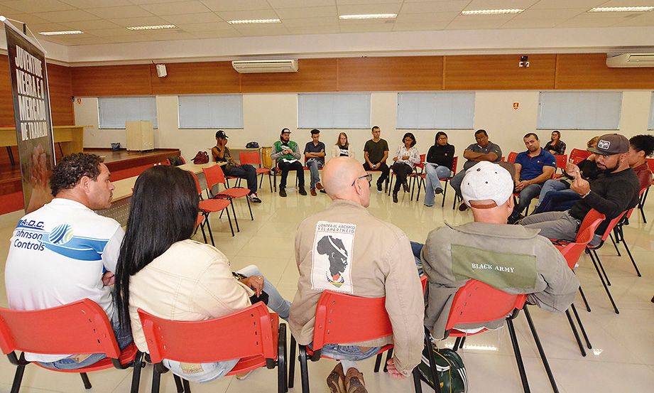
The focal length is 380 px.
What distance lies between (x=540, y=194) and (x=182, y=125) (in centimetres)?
835

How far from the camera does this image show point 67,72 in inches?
395

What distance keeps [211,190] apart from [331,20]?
4.37m

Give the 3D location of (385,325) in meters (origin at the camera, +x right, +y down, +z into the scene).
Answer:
(0.23, 0.50, 1.49)

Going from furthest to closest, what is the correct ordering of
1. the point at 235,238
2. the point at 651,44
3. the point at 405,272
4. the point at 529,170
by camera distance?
the point at 651,44, the point at 529,170, the point at 235,238, the point at 405,272

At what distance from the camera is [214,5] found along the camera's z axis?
252 inches

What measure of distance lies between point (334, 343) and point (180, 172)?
35.5 inches

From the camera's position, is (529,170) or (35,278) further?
(529,170)

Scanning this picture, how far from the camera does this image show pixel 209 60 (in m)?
9.38

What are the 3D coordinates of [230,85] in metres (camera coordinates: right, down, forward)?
(-2.38, -2.73, 9.47)

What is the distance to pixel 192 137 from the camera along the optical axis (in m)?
9.90

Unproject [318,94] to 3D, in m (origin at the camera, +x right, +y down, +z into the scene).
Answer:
(-0.21, -2.47, 9.33)

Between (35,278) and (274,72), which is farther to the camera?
(274,72)

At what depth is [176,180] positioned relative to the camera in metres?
1.44

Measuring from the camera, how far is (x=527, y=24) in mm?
7688

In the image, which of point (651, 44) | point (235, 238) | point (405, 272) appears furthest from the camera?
point (651, 44)

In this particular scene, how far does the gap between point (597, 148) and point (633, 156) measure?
921 millimetres

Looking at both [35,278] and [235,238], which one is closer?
[35,278]

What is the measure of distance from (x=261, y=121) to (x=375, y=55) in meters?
3.15

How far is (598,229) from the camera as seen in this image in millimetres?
2850

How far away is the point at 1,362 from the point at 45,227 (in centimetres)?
131

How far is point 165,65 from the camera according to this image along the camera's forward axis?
959cm

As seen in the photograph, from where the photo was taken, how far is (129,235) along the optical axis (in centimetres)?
137
